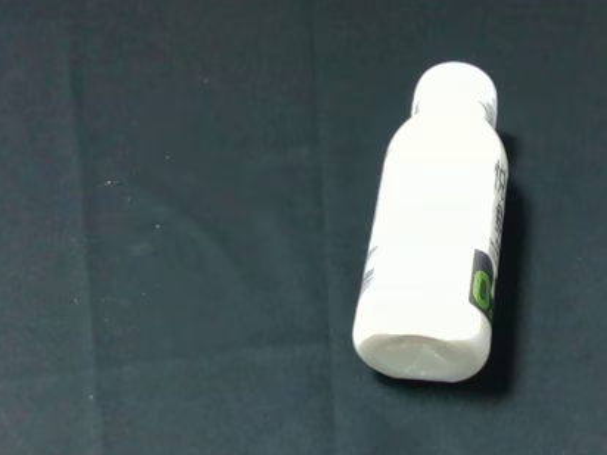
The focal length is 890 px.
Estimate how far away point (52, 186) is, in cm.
45.1
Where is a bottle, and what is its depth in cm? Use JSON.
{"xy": [425, 314], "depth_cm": 35.6}
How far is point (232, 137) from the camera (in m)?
0.467
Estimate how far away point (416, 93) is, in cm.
43.8
